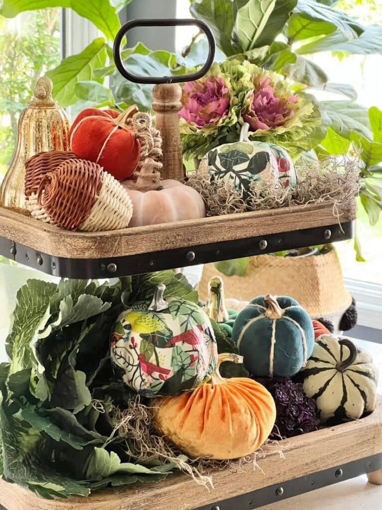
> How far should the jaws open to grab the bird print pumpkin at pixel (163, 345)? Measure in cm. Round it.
Just about 11 centimetres.
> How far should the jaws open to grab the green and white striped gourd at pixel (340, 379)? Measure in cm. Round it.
Just about 8 centimetres.
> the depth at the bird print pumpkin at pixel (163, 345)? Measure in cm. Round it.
About 124 centimetres from the camera.
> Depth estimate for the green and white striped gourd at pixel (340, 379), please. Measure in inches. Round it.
About 54 inches from the camera.
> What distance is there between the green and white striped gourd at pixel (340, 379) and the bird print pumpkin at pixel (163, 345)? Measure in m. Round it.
It's about 0.25 metres.
